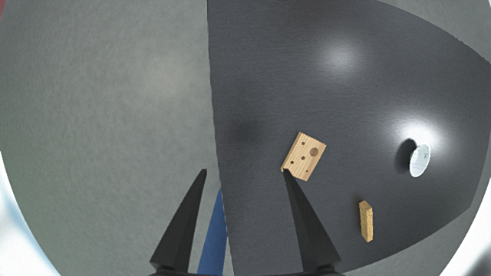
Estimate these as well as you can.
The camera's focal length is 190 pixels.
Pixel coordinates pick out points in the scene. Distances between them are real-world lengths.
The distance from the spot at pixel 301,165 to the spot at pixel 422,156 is 340 mm.
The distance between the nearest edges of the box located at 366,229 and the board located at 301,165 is 160 mm.
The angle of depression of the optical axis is 77°.
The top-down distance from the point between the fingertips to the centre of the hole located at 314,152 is 119 mm.
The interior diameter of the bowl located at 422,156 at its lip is 79 mm.
